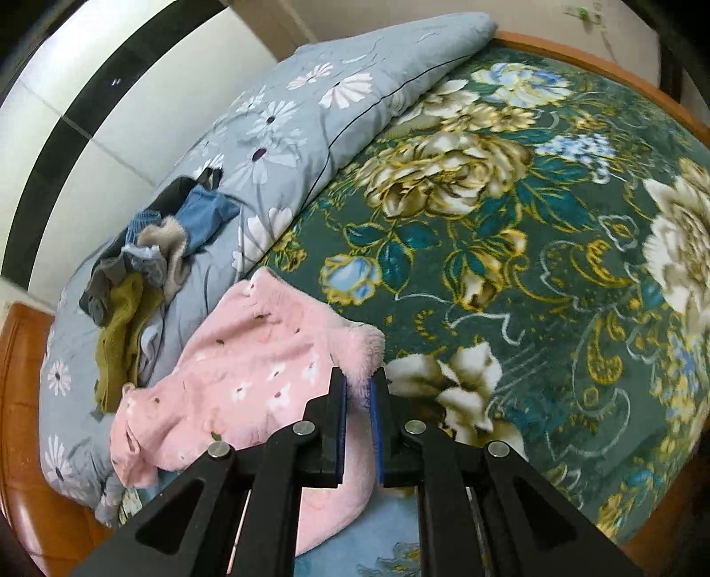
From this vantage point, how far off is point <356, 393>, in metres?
0.118 metres
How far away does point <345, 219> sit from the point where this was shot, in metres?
0.348 metres
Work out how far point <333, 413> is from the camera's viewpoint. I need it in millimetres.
88 millimetres
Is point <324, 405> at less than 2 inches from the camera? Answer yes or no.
no
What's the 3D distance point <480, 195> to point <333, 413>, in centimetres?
28.6 centimetres
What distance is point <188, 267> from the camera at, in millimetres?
417 millimetres
